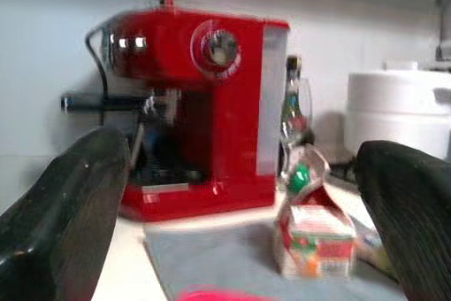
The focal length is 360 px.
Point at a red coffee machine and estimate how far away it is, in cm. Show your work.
Position in the image: (211, 67)
Opposite edges: (192, 10), (214, 213)
Span in the image = sqrt((214 - 192)^2 + (213 - 10)^2) = 204 px
Real span: about 27.2 cm
Depth = focal length * real span / span in the image = 360 * 27.2 / 204 = 48.0 cm
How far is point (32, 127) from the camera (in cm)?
59.2
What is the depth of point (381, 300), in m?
0.304
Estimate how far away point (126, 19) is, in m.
0.482
